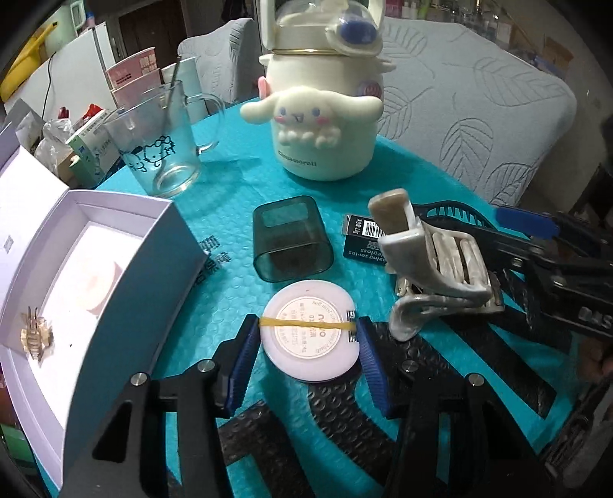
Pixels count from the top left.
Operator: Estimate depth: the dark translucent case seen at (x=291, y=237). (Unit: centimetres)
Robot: 13.1cm
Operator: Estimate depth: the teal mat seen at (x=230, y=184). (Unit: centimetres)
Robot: 21.5cm
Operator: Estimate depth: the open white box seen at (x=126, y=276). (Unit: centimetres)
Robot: 9.7cm
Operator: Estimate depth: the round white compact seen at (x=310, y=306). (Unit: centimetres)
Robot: 12.0cm
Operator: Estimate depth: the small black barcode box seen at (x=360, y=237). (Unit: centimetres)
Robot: 14.2cm
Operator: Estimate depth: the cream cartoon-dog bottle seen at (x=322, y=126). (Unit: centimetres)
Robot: 13.6cm
